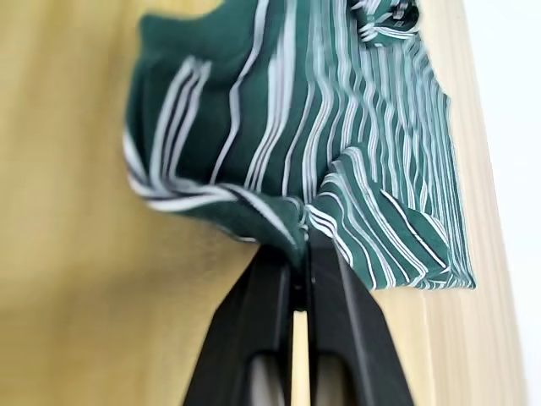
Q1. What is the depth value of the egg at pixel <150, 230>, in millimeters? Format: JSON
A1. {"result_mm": null}

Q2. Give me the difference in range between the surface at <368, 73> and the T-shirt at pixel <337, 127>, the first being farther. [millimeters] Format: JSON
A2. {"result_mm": 42}

